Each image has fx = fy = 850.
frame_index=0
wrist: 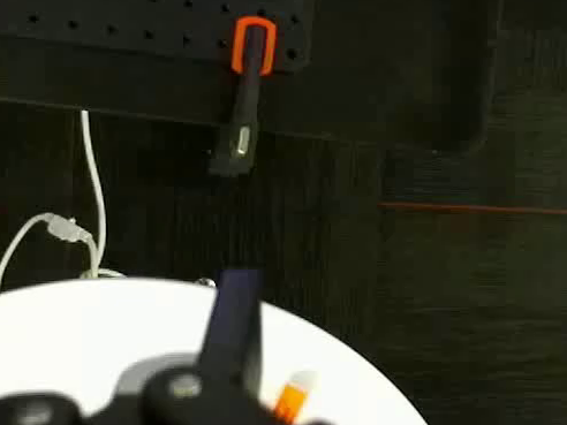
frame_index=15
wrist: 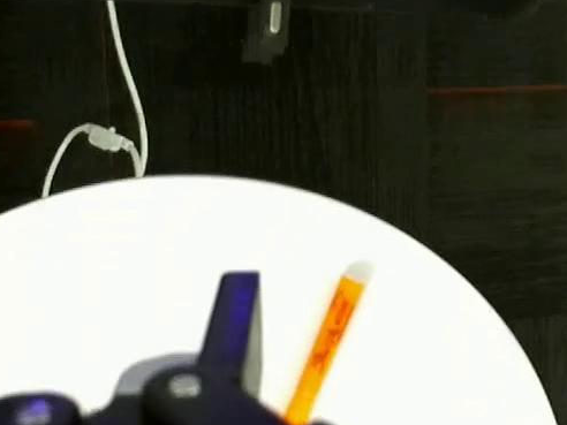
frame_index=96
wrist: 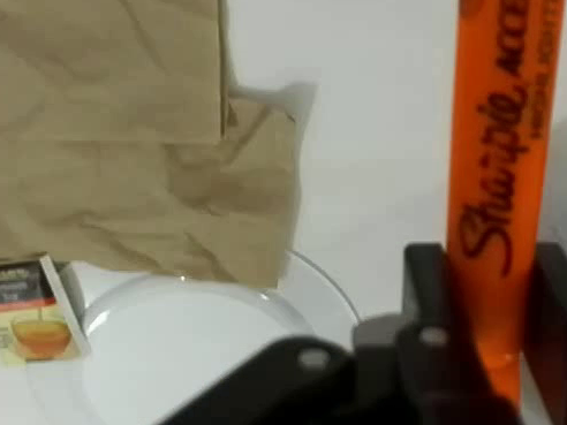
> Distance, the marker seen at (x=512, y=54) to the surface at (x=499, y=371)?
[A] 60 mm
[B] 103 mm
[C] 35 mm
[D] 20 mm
[A] 60 mm
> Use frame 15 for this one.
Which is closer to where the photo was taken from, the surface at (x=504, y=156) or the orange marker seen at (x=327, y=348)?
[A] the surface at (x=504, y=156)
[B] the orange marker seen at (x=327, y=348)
[B] the orange marker seen at (x=327, y=348)
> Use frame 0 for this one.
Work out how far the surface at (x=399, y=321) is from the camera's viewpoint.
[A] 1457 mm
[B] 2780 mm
[A] 1457 mm
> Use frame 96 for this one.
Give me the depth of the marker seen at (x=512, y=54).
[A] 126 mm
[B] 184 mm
[A] 126 mm
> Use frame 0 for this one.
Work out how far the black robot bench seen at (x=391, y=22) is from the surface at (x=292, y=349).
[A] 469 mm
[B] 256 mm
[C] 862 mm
[B] 256 mm
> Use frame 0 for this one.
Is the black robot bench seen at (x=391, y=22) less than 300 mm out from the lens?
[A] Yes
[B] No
[B] No
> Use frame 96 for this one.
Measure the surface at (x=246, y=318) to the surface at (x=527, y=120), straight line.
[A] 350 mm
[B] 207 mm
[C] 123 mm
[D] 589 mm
[A] 350 mm
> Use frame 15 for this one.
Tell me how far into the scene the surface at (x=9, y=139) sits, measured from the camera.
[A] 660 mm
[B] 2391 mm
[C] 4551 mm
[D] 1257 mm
[D] 1257 mm
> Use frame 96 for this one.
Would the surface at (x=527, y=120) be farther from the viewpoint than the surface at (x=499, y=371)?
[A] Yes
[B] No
[B] No
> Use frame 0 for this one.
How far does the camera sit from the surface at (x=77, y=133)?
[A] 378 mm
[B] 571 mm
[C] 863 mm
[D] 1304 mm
[D] 1304 mm
